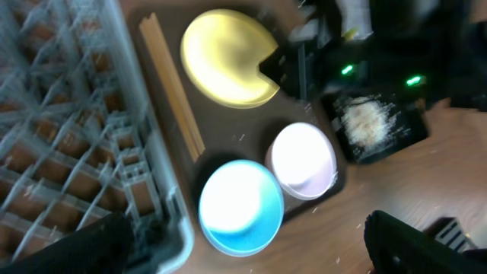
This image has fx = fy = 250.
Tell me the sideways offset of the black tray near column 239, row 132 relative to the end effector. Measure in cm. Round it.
1 cm left
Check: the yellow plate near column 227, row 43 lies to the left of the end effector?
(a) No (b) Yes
(b) Yes
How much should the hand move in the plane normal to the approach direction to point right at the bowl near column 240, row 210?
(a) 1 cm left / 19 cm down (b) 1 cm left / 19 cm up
(a) 1 cm left / 19 cm down
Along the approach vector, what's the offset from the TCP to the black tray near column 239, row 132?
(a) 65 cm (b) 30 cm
(b) 30 cm
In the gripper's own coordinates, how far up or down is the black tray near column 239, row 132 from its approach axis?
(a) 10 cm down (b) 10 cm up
(a) 10 cm down
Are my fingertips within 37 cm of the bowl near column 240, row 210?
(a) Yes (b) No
(a) Yes
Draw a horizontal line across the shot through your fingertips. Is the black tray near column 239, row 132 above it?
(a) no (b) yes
(b) yes
